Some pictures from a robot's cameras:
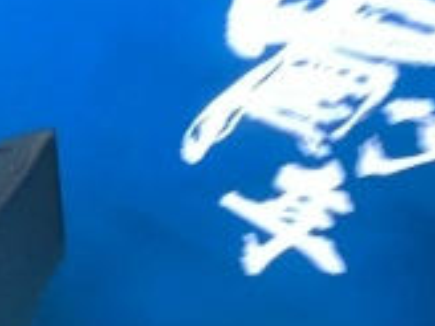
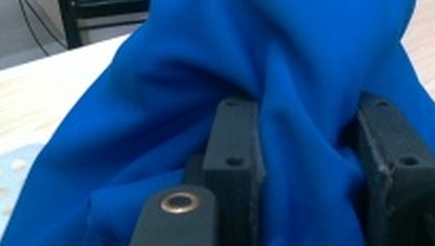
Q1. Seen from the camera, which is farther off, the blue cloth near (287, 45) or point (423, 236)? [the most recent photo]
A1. The blue cloth near (287, 45) lies farther out.

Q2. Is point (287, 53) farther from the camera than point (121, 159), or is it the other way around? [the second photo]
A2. Probably point (121, 159).

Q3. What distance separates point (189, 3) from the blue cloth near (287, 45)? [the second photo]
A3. Roughly 0.025 m.

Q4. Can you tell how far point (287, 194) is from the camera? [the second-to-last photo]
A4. 0.118 m, roughly.

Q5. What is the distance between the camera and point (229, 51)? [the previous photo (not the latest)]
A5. Depth: 0.133 m.

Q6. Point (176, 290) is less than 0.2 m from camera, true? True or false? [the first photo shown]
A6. True.

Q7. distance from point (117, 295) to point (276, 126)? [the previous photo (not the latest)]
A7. My estimate is 0.048 m.

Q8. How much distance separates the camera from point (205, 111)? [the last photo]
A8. Somewhere near 0.112 m.

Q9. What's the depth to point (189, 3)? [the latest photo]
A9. 0.102 m, roughly.

